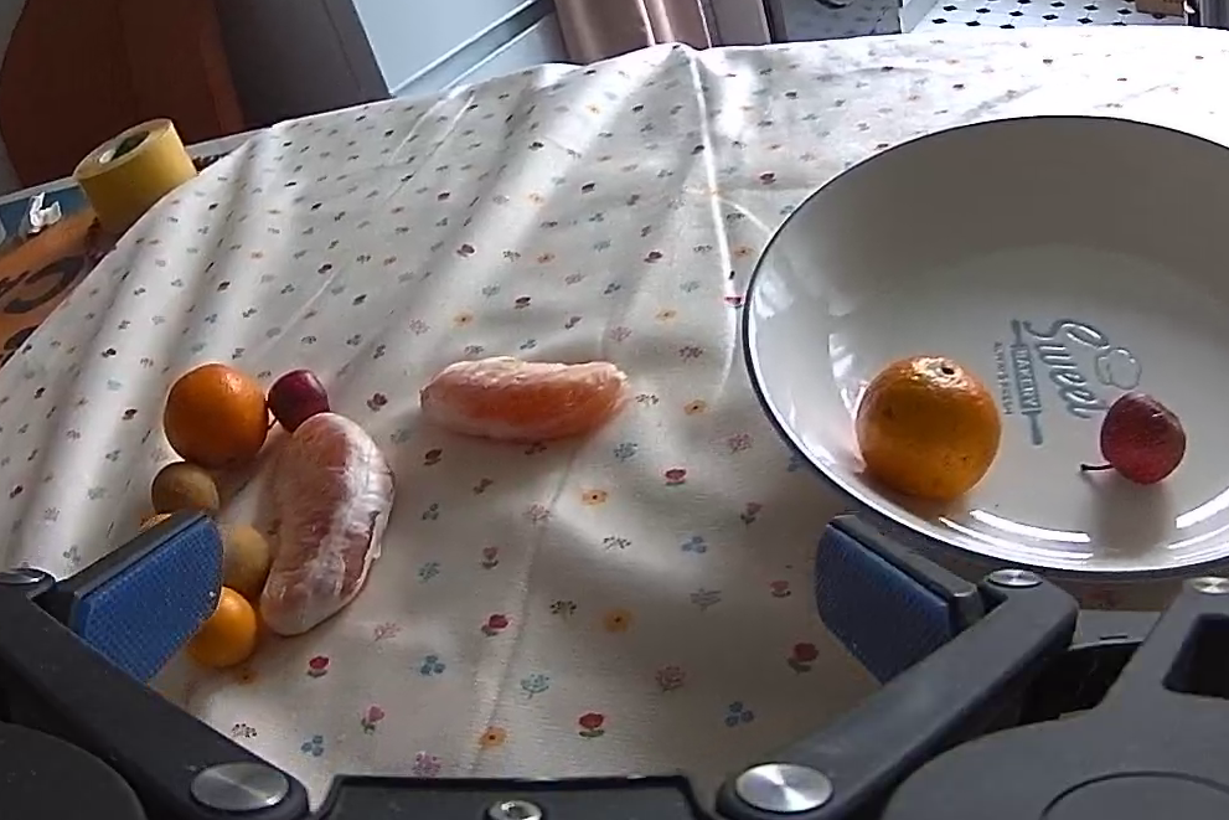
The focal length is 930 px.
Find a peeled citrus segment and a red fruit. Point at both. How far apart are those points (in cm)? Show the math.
Peeled citrus segment: at (519, 401), depth ≈ 30.8 cm
Red fruit: at (1145, 441), depth ≈ 20.1 cm
Offset in the image plane ≈ 16.5 cm
Depth offset = 30.8 − 20.1 = 10.7 cm
Total distance = √(offset in the image plane² + depth offset²) = √(16.5² + 10.7²) = 19.7 cm
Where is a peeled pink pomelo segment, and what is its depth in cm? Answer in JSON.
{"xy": [332, 479], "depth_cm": 30.1}
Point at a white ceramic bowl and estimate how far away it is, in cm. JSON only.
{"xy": [1083, 261], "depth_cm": 28.5}
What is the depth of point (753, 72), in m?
0.50
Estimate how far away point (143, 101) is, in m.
1.15
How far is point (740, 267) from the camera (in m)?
0.36
